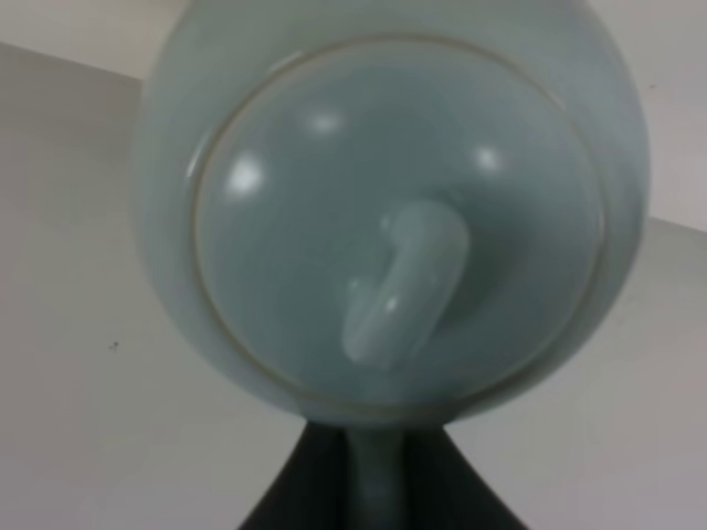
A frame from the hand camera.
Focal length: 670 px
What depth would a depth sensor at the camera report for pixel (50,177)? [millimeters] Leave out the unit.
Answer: 283
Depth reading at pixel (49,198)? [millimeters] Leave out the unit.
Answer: 283
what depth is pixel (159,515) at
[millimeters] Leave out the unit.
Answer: 299
